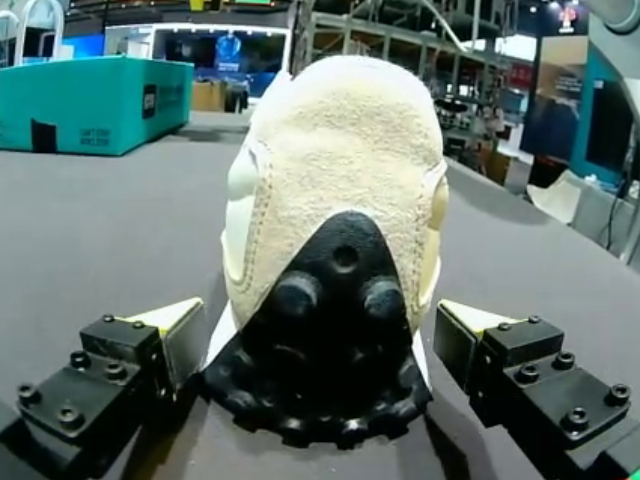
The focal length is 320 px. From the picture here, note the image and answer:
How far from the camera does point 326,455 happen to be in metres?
0.096

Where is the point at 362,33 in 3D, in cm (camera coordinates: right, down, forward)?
(30.4, -152.0, 199.5)

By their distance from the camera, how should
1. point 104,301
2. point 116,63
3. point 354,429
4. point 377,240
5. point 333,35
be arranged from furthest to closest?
point 333,35
point 116,63
point 104,301
point 354,429
point 377,240

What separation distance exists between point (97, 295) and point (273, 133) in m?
0.147

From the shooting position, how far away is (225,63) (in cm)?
491.3

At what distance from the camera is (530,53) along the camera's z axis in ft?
11.144

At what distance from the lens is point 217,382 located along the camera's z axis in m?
0.101

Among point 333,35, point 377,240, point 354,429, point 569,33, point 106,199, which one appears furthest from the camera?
point 569,33

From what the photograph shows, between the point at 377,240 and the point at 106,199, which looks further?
the point at 106,199

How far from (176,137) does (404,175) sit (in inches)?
21.72

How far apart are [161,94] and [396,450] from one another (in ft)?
1.955

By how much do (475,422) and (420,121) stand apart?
12.2cm

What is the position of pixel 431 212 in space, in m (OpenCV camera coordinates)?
(0.028, -0.006, 0.076)

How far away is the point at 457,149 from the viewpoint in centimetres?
281.7

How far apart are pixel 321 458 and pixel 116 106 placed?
17.60 inches

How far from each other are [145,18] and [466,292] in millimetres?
6453

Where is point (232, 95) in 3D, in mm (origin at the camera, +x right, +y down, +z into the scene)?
(-1315, -2077, 4214)

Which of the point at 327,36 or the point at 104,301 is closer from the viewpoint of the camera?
the point at 104,301

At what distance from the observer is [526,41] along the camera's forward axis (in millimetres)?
3397

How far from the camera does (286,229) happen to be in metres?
0.073

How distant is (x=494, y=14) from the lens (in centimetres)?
185.2

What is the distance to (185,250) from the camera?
207mm

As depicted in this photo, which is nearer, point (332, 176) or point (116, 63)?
point (332, 176)
